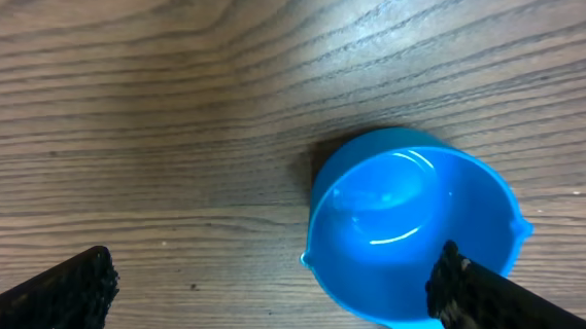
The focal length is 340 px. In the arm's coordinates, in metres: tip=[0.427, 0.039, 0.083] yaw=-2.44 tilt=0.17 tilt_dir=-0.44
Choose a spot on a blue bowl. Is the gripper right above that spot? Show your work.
Blue bowl: at (406, 194)
Where the gripper would land: (288, 160)
Error right in the image ≈ 0.065 m
Error up in the image ≈ -0.018 m
Image right, in the arm's axes = (cos(yaw), sin(yaw)) = (cos(-2.44), sin(-2.44)) = (-0.764, -0.645)
Image up, in the arm's axes = (-sin(yaw), cos(yaw)) = (0.645, -0.764)
Move = error right × image right + error up × image up = 0.065 × (-0.764, -0.645) + (-0.018) × (0.645, -0.764) = (-0.061, -0.028) m
Target = tip + move = (0.427, 0.039) + (-0.061, -0.028) = (0.366, 0.011) m
Length of the move = √((-0.061)² + (-0.028)²) = 0.067 m
Lined up (within 0.02 m)? 0.067 ≥ 0.02, so no
